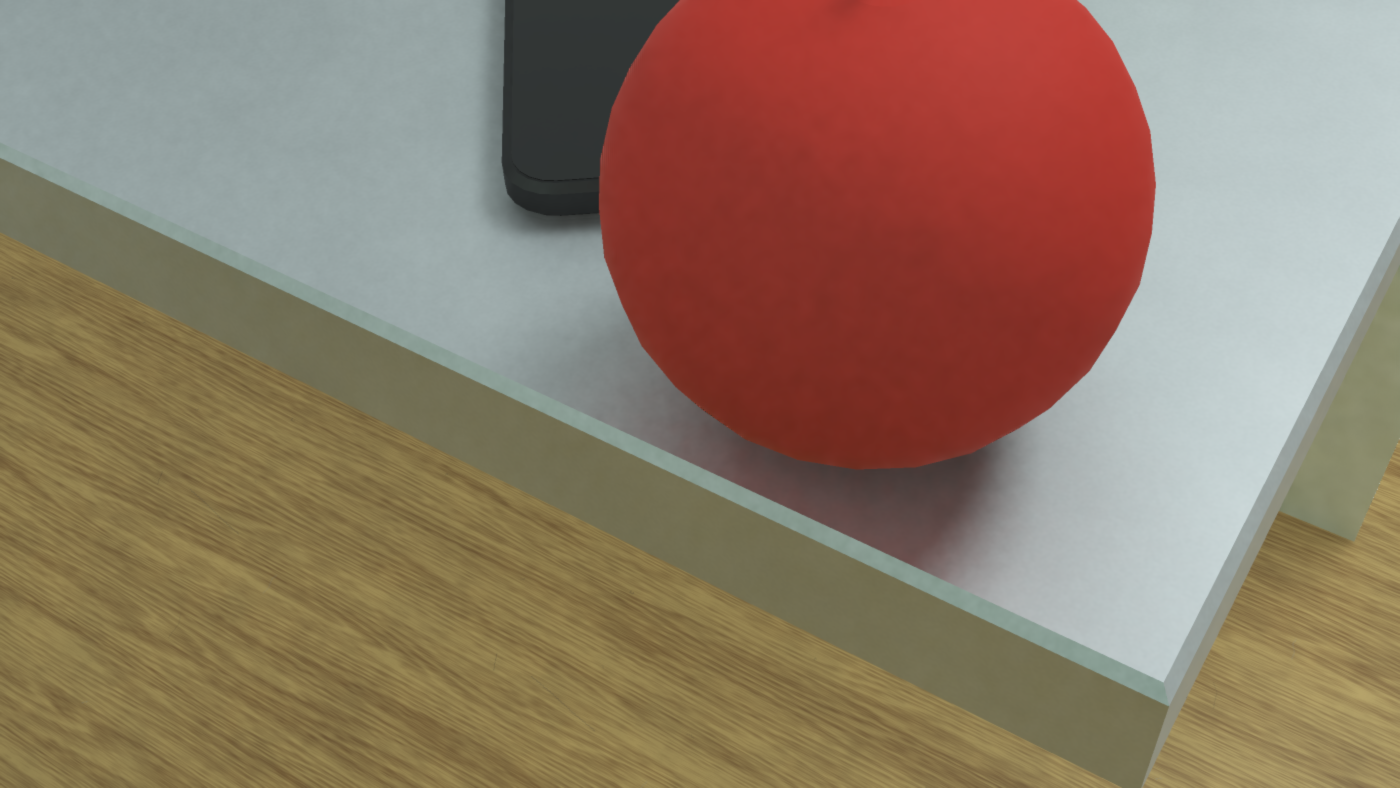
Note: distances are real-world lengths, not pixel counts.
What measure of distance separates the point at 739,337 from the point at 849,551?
1.93 inches

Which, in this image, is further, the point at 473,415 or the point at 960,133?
the point at 473,415

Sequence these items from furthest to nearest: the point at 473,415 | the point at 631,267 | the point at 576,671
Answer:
the point at 576,671 > the point at 473,415 > the point at 631,267

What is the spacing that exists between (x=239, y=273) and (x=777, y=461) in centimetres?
11.0

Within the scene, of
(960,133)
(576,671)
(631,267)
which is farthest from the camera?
(576,671)

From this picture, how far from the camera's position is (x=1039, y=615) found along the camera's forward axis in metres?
0.240

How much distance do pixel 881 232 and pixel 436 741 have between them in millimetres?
1144

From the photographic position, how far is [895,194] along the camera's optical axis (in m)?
0.206

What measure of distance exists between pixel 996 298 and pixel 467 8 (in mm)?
180

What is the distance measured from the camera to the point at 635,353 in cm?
27.9

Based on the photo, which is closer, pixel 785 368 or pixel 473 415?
pixel 785 368

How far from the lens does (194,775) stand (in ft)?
4.177

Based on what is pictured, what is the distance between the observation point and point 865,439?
0.227 meters

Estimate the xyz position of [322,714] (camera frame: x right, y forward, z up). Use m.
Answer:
(-0.305, 1.307, -0.259)

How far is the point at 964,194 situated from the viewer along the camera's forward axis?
0.206 m

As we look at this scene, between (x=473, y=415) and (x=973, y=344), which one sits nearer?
(x=973, y=344)

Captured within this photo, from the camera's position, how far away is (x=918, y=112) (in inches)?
8.14

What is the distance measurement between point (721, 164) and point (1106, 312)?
0.058 meters

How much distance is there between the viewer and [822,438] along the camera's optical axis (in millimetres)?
229

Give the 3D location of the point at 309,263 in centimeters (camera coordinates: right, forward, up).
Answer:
(-7.2, 29.7, 2.4)

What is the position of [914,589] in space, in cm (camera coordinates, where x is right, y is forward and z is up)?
(3.3, 24.7, -3.0)

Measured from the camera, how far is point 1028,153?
8.23 inches
